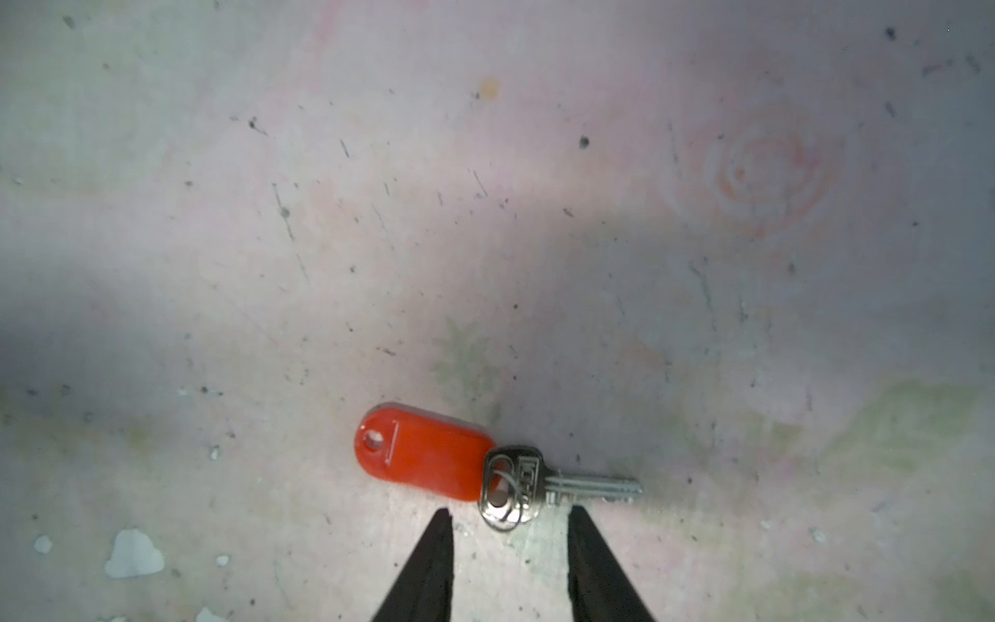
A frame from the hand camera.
From the camera's perspective, does the red key at pixel (416, 450) sit right or left of the hand?
left
Is the silver key at pixel (523, 482) located at a straight-line distance greater than 0.97 cm from the gripper's fingertips? (Y/N)
Y
